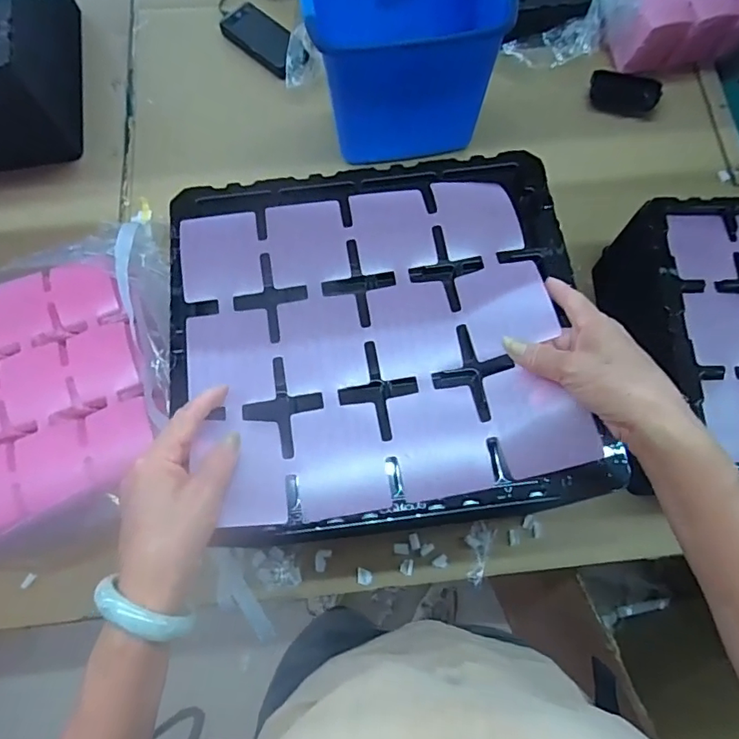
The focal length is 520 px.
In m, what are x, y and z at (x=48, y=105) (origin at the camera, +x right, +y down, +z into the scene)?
(-0.481, -0.396, 0.774)

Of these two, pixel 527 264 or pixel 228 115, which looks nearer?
pixel 527 264

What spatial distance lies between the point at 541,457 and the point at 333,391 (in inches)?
6.97

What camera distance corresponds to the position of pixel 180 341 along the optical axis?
462mm

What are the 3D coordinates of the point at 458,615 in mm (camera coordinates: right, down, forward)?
(212, 585, 1227)

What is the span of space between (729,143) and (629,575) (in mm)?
875

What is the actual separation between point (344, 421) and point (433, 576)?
31.1 cm

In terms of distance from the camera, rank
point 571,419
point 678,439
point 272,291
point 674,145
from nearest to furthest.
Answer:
point 678,439 < point 571,419 < point 272,291 < point 674,145

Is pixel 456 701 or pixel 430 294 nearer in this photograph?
pixel 456 701

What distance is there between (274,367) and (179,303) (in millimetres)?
111

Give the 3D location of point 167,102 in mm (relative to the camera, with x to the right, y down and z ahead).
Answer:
(-340, -449, 866)

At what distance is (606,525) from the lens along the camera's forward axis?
62.8 centimetres

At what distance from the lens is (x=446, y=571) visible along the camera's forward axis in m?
0.643

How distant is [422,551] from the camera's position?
2.108ft

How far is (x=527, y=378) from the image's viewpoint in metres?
0.413

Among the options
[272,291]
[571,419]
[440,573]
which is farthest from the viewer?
[440,573]

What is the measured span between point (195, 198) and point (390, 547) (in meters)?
0.462

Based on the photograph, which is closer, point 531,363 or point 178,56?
point 531,363

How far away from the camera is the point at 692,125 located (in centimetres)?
82.5

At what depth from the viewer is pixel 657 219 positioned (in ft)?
2.032

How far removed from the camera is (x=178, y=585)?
0.335 meters

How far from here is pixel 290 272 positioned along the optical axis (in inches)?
18.97

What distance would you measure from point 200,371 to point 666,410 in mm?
355
